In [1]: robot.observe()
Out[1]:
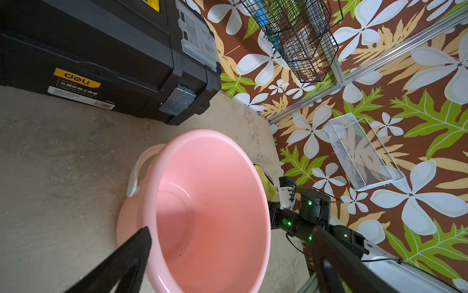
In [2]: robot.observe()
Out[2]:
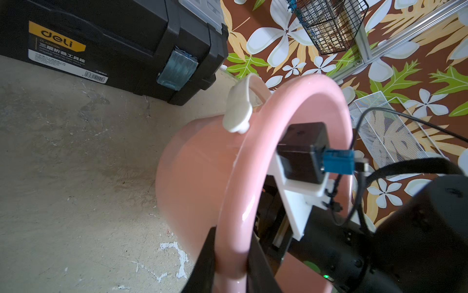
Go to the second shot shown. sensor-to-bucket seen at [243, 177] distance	6.8 centimetres
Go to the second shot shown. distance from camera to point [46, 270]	18.4 centimetres
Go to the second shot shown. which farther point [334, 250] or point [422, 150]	Point [422, 150]
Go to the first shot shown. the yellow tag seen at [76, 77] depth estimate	24.1 centimetres
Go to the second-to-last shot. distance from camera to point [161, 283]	13.9 centimetres
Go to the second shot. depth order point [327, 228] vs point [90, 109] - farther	Point [90, 109]
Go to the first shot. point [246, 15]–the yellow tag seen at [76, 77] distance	44.1 centimetres
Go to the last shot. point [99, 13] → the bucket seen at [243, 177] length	25.8 centimetres
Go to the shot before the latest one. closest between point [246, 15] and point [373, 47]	Point [246, 15]
